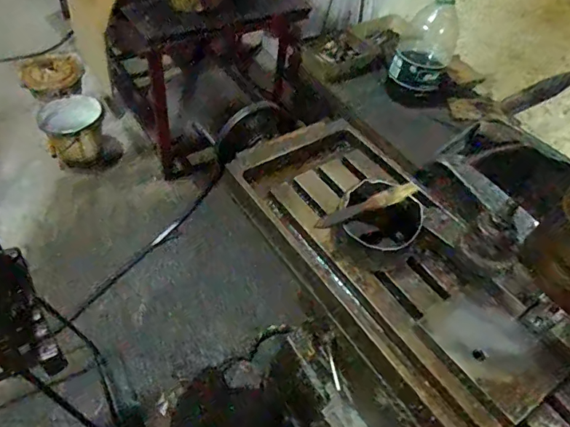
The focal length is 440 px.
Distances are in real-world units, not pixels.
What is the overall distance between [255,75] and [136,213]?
796 millimetres

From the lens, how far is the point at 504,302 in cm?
54.0

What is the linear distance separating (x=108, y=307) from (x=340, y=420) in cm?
92.4

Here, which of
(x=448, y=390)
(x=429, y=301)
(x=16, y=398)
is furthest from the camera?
(x=16, y=398)

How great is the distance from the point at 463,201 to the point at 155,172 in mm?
1273

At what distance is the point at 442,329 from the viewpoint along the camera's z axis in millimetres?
513

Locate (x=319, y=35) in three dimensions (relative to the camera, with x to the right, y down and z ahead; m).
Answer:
(0.171, -0.902, 2.203)

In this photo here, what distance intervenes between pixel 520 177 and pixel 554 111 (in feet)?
3.923

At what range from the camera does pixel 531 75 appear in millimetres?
1623

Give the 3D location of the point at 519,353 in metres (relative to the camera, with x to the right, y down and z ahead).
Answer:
(0.252, 0.152, 0.505)

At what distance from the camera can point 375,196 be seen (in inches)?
22.39

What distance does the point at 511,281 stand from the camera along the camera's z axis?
0.531 meters

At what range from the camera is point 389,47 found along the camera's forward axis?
5.776ft

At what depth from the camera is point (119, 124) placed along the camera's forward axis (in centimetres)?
201.8

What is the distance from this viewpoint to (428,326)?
0.514 m

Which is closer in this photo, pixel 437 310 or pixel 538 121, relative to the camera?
pixel 437 310

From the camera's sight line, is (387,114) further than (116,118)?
No

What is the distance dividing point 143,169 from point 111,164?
0.137 m

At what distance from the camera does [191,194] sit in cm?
167.5

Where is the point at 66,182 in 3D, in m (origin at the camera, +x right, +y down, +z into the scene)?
(-0.886, -0.124, 1.688)

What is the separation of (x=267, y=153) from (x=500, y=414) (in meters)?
0.456

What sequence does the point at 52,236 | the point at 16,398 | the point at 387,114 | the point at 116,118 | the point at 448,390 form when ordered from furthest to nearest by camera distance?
1. the point at 116,118
2. the point at 52,236
3. the point at 387,114
4. the point at 16,398
5. the point at 448,390
